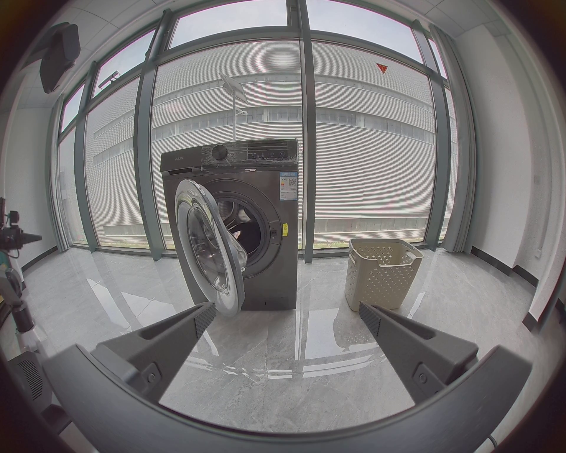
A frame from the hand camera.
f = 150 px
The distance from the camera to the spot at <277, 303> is 75.3cm.
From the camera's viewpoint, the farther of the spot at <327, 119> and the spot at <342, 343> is the spot at <327, 119>.
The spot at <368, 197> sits 123.1cm from the camera.
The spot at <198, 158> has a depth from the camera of 52.2cm.
